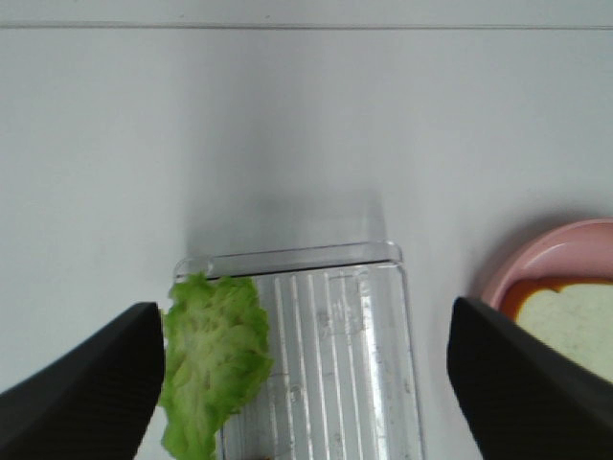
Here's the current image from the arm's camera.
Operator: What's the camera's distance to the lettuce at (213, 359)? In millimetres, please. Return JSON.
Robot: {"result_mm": 285}
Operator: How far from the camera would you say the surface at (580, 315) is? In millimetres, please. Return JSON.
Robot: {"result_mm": 329}
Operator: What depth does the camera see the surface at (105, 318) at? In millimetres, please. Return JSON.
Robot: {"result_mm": 297}
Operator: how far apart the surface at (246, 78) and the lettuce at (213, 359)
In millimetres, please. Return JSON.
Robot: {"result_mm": 185}
